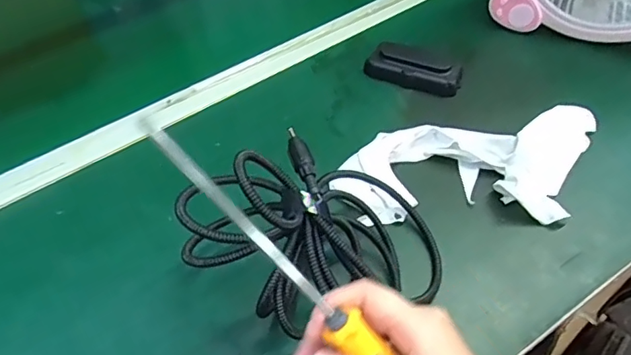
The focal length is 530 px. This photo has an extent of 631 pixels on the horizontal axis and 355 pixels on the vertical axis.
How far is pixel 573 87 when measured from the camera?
0.590 m

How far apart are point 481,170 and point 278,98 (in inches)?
9.12

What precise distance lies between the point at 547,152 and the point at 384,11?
299mm

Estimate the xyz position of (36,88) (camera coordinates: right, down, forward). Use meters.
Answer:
(-0.547, -0.175, 1.031)

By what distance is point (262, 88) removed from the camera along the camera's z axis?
1.915 feet

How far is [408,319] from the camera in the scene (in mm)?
292

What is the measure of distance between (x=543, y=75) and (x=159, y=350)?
0.489 metres

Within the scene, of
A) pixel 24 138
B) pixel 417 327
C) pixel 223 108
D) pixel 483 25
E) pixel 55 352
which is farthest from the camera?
pixel 24 138

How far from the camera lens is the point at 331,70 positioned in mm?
627

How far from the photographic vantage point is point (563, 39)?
618 millimetres

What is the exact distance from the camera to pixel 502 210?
493 millimetres

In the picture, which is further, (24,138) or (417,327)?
(24,138)

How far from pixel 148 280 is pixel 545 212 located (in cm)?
36.5

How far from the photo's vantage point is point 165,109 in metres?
0.583

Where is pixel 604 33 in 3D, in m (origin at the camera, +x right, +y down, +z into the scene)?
(0.327, -0.163, 0.596)

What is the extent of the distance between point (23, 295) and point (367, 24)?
1.573ft

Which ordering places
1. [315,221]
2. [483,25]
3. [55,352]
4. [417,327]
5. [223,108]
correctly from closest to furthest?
1. [417,327]
2. [315,221]
3. [55,352]
4. [223,108]
5. [483,25]

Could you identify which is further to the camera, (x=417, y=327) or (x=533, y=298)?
(x=533, y=298)

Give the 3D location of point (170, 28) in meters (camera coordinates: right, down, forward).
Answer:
(-0.519, -0.534, 1.884)

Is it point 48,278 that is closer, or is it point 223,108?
point 48,278

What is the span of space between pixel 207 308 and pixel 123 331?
0.072 m

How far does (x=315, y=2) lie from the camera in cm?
163.7

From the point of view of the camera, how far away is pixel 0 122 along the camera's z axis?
39.54 inches
